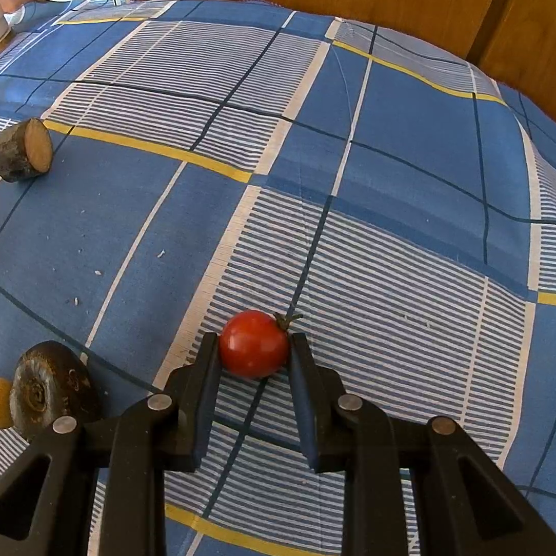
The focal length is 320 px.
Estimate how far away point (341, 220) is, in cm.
14.7
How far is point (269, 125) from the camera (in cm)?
17.0
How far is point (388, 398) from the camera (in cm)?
11.5
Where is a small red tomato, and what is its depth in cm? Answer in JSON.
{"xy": [253, 338], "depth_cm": 11.0}
